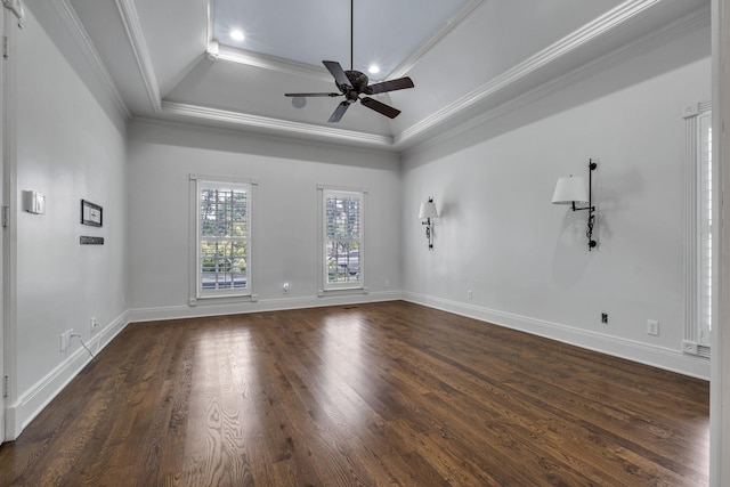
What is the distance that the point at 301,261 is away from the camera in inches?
246

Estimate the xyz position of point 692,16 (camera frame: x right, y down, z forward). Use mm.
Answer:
(2776, -1922, 2979)

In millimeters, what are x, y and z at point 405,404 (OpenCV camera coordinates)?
(284, 1127, 2465)

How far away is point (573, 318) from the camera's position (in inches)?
155

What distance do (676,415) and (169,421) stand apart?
3.28 m

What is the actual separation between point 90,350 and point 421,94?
17.4 ft

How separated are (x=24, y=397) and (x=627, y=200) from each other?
5059 mm

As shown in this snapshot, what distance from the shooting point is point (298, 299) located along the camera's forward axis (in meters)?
6.18

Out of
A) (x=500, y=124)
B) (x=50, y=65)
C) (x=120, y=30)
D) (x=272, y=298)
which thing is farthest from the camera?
(x=272, y=298)

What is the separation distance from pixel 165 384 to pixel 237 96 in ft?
13.8

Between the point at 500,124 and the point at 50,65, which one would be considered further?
the point at 500,124

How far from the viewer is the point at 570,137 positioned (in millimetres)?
3994

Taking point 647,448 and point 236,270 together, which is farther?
point 236,270

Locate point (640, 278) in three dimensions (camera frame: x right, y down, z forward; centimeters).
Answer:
(263, 34, 335)

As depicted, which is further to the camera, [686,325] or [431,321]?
[431,321]

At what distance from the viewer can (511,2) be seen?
3.65 m

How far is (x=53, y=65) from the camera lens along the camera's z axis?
266 centimetres

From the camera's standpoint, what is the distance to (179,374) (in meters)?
3.05

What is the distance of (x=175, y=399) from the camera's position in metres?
2.54

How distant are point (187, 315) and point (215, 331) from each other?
1.16 metres

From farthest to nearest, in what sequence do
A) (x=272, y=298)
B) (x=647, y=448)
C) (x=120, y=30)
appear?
1. (x=272, y=298)
2. (x=120, y=30)
3. (x=647, y=448)

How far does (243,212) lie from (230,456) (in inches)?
178

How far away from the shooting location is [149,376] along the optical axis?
9.82 feet
